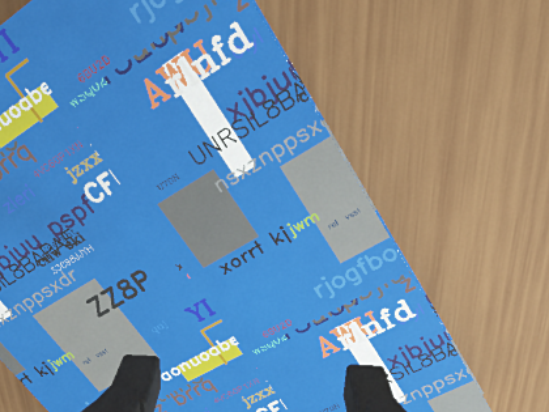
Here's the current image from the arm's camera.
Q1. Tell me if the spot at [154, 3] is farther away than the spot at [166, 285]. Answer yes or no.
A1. No.

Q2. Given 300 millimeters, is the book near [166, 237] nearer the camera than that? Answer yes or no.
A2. Yes.

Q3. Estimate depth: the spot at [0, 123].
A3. Approx. 142 millimeters.

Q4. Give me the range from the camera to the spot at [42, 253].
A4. Approx. 154 millimeters.

